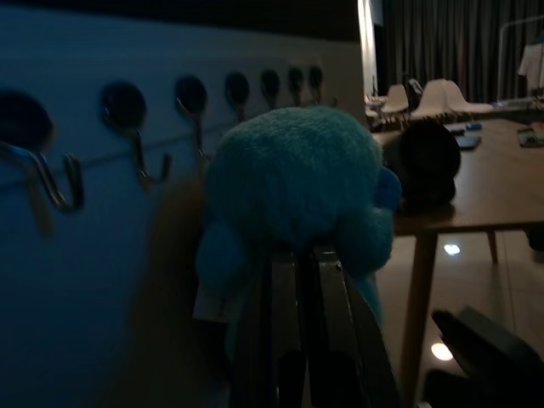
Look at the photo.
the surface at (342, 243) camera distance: 10.7 centimetres
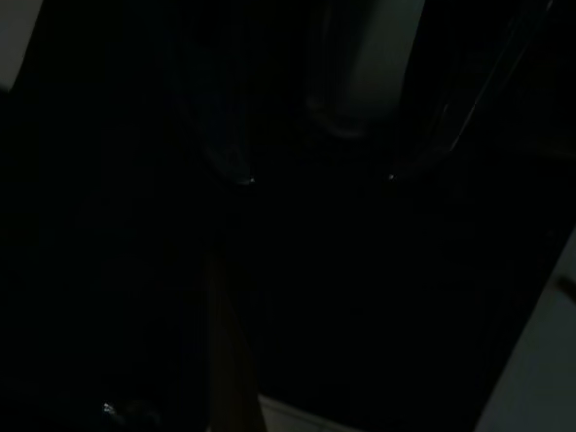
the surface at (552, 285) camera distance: 76.7 centimetres
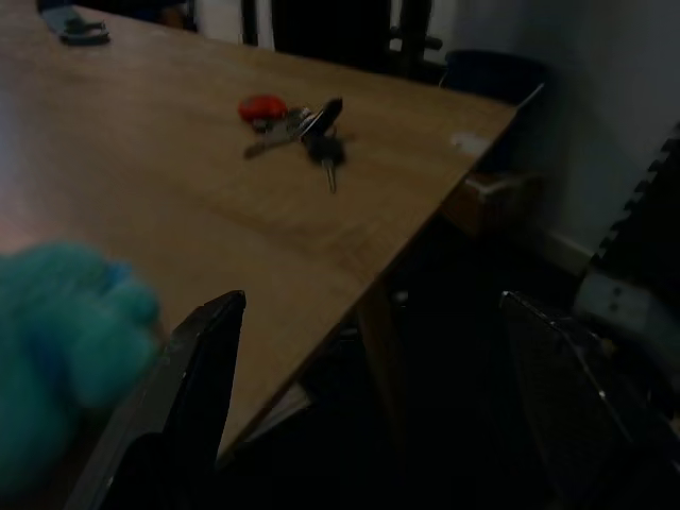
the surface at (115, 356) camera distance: 13.2 centimetres
